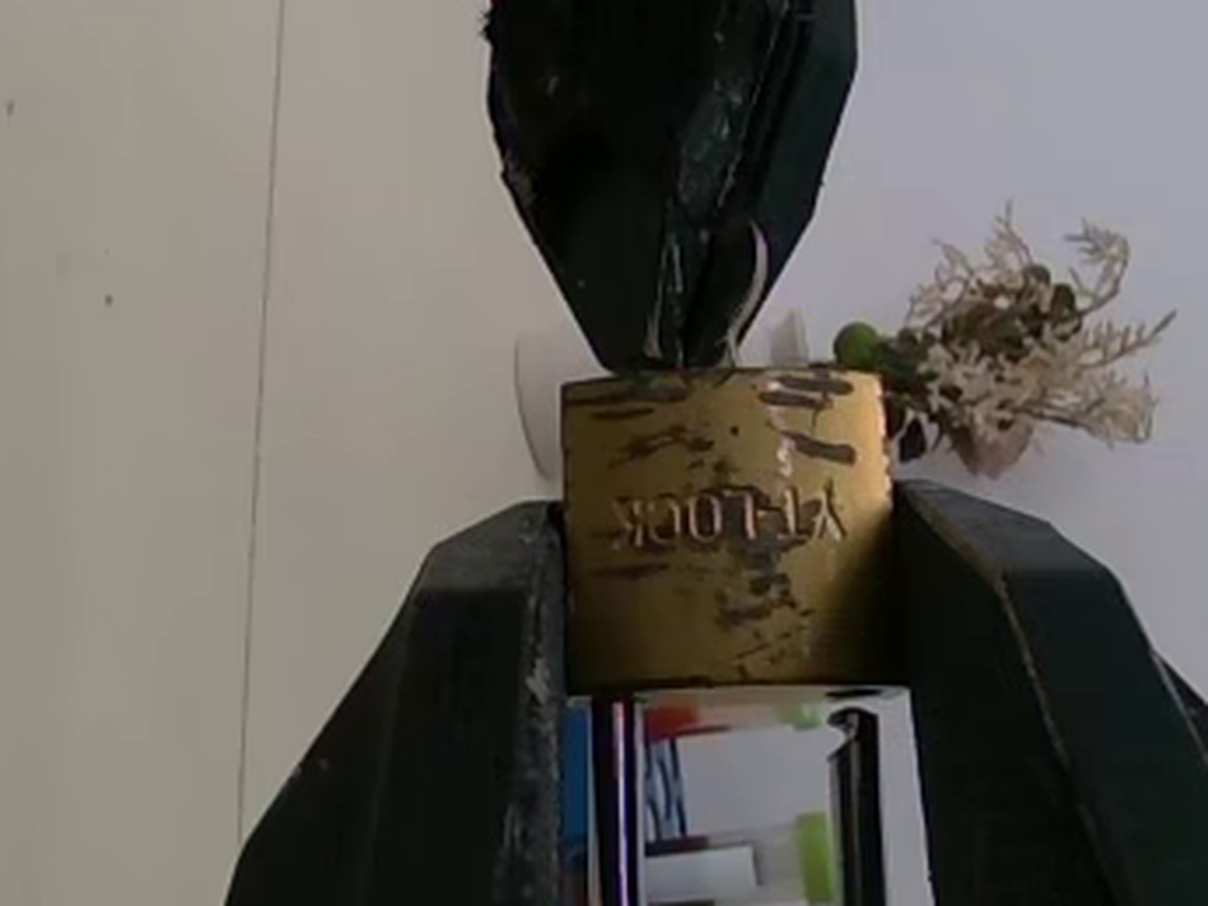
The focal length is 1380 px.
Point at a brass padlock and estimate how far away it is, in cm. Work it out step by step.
Position in the image: (730, 526)
Edge pixels: (565, 532), (887, 526)
Size in the image = √((887 − 565)² + (532 − 526)²) = 322 px
Actual size ≈ 2.3 cm
Depth = focal length × actual size ÷ size in the image = 1380 × 2.3 ÷ 322 = 9.9 cm
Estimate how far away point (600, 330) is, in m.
0.11
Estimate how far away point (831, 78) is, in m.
0.12
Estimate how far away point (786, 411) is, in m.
0.10
